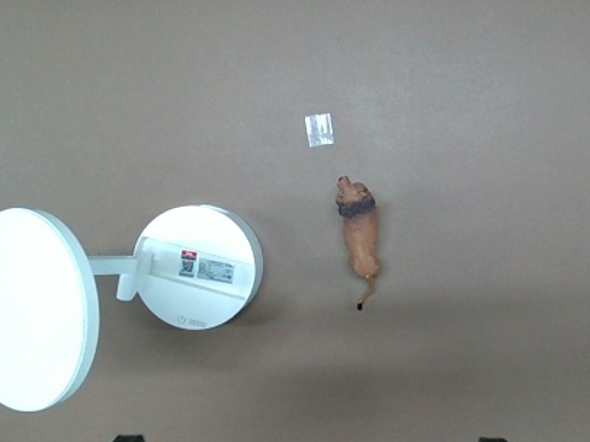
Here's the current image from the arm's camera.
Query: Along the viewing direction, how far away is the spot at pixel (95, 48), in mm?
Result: Around 578 mm
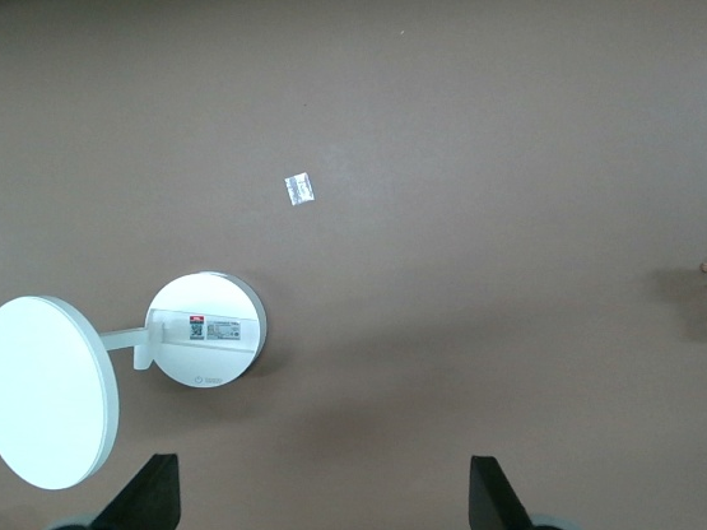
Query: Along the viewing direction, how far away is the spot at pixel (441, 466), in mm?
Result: Around 538 mm
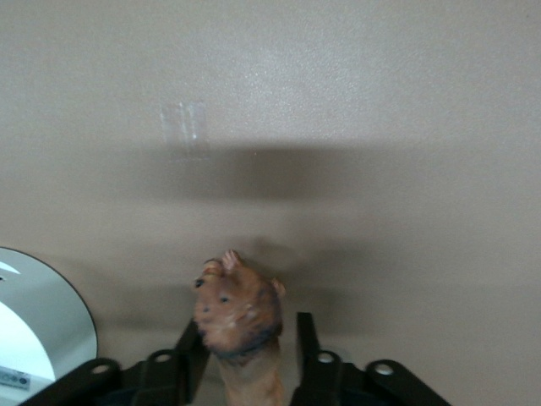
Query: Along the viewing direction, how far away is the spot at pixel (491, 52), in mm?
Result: Around 156 mm
